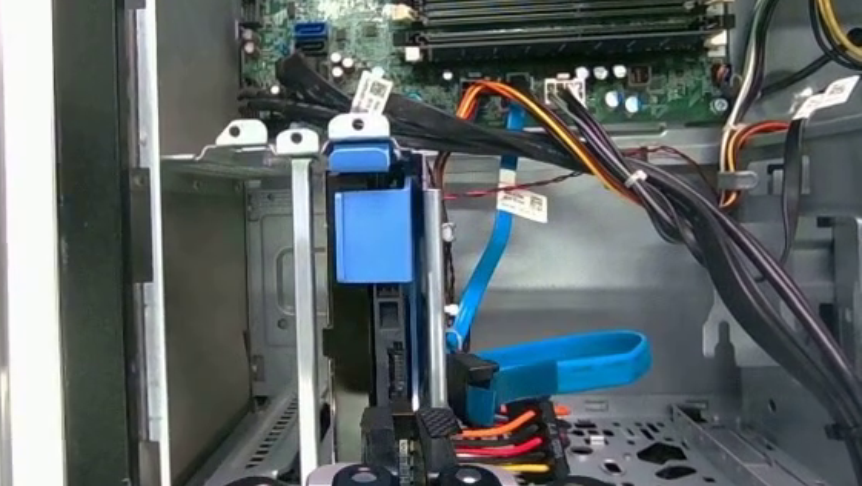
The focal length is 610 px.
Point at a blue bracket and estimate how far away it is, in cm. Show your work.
Position in the image: (593, 362)
Opposite edges: (466, 394), (647, 340)
Span in pixels = √((647 − 466)² + (394 − 340)²) = 189 px
Physical span ≈ 5.7 cm
Distance from the camera = focal length × physical span ÷ span in pixels = 610 × 5.7 ÷ 189 = 18.4 cm
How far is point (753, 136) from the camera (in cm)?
27.4
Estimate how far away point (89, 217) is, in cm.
16.6
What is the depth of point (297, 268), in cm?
18.0
